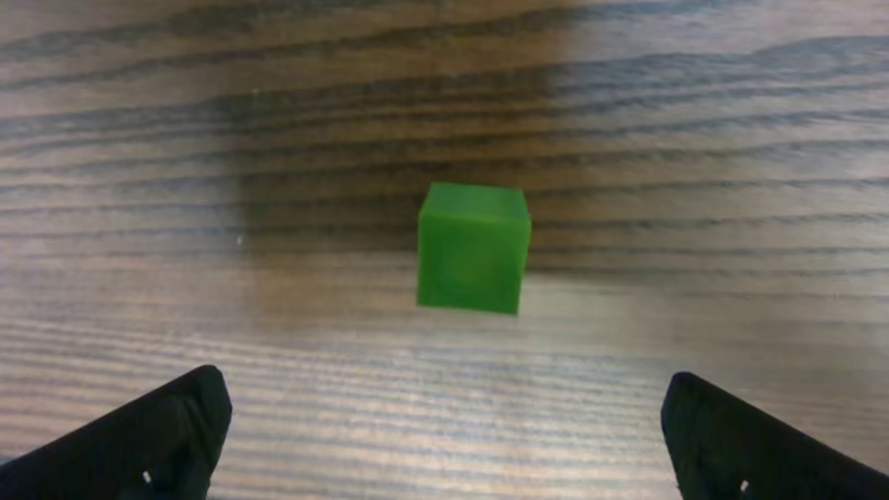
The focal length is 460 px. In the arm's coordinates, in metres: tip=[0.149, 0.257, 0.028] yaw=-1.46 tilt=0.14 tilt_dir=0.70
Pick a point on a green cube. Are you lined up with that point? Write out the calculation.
Green cube: pixel (474, 249)
Going straight down, the gripper lands at: (457, 298)
Error right in the image ≈ 0.005 m
Error up in the image ≈ 0.029 m
Image right, in the arm's axes = (cos(yaw), sin(yaw)) = (cos(-1.46), sin(-1.46)) = (0.111, -0.994)
Image up, in the arm's axes = (-sin(yaw), cos(yaw)) = (0.994, 0.111)
Move = error right * image right + error up * image up = 0.005 * (0.111, -0.994) + 0.029 * (0.994, 0.111) = (0.029, -0.002) m
Goal = tip + move = (0.149, 0.257) + (0.029, -0.002) = (0.178, 0.255) m
Distance to move = sqrt(0.029^2 + (-0.002)^2) = 0.029 m
Lined up (within 0.02 m)? 0.029 >= 0.02, so no
